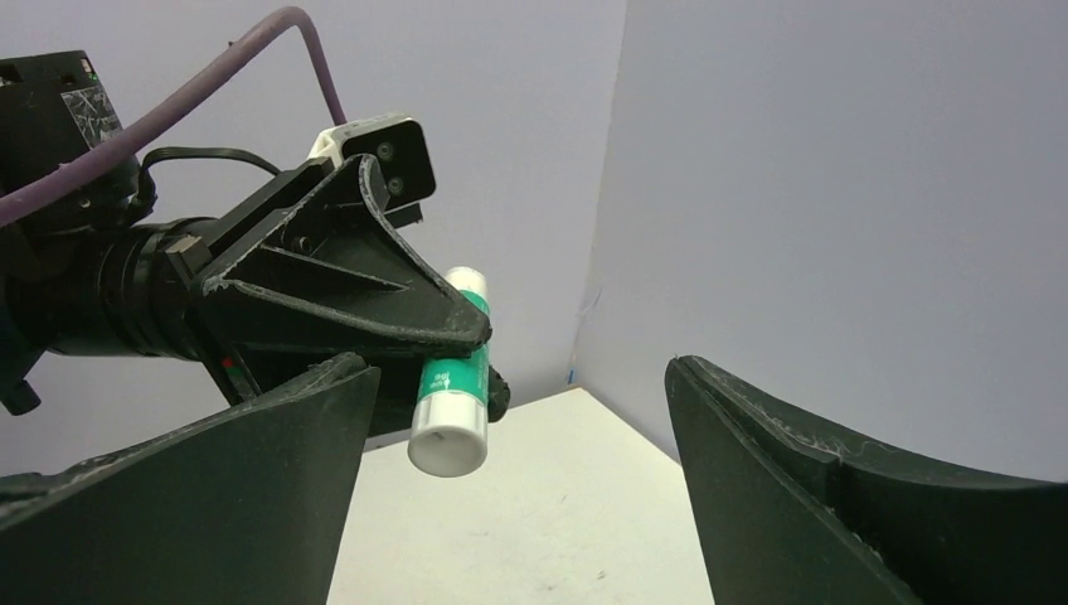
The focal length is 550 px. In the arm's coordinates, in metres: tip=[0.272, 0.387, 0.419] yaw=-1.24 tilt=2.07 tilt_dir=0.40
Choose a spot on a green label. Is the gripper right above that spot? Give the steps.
Green label: pixel (450, 374)
Going straight down, the gripper lands: below the image
Offset right in the image ~ -0.018 m
Offset up in the image ~ -0.006 m (measured in the arm's xy plane; from this camera angle, the point appears above the landing spot)
Image right, in the arm's axes = (cos(yaw), sin(yaw)) = (cos(-1.24), sin(-1.24)) = (0.325, -0.946)
Image up, in the arm's axes = (-sin(yaw), cos(yaw)) = (0.946, 0.325)
Move = offset right * image right + offset up * image up = -0.018 * (0.325, -0.946) + (-0.006) * (0.946, 0.325) = (-0.012, 0.015) m
New position = tip + move = (0.272, 0.387) + (-0.012, 0.015) = (0.260, 0.402) m
Length of the move = sqrt((-0.012)**2 + 0.015**2) = 0.019 m
Lined up (within 0.02 m)? 0.019 < 0.02, so yes
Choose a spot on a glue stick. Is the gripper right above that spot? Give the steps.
Glue stick: pixel (446, 444)
Going straight down, the gripper lands: below the image
Offset right in the image ~ -0.017 m
Offset up in the image ~ -0.021 m (measured in the arm's xy plane; from this camera angle, the point appears above the landing spot)
Image right, in the arm's axes = (cos(yaw), sin(yaw)) = (cos(-1.24), sin(-1.24)) = (0.325, -0.946)
Image up, in the arm's axes = (-sin(yaw), cos(yaw)) = (0.946, 0.325)
Move = offset right * image right + offset up * image up = -0.017 * (0.325, -0.946) + (-0.021) * (0.946, 0.325) = (-0.025, 0.009) m
New position = tip + move = (0.272, 0.387) + (-0.025, 0.009) = (0.247, 0.396) m
Length of the move = sqrt((-0.025)**2 + 0.009**2) = 0.027 m
Lined up (within 0.02 m)? 0.027 >= 0.02, so no
